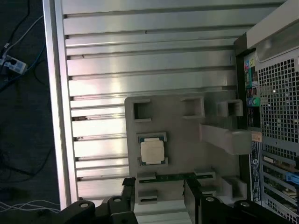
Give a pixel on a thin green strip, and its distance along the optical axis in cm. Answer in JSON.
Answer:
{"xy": [163, 176], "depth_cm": 35.1}

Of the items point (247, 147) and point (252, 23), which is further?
point (252, 23)

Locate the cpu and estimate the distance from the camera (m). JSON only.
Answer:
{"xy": [152, 150], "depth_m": 0.341}

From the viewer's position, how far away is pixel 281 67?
0.256m

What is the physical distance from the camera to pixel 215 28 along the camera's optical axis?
360 mm

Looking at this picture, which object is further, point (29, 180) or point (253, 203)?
point (29, 180)

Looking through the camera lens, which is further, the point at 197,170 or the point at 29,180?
the point at 29,180

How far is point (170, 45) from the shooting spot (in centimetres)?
35.9

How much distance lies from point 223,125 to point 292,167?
13.0 centimetres

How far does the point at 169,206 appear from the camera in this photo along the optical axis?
367mm

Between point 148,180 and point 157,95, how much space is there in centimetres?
15.8

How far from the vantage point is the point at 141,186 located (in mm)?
356

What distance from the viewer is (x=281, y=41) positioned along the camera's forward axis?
251 millimetres

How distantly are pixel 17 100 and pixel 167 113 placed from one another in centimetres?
115.7

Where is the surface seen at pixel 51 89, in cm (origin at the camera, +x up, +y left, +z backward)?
(4.8, 18.7, -35.1)

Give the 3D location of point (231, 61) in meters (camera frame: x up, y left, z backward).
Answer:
(0.104, -0.162, -0.362)

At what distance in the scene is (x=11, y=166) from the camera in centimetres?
115.2

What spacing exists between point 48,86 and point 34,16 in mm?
437

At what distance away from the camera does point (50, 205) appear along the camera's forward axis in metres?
1.167
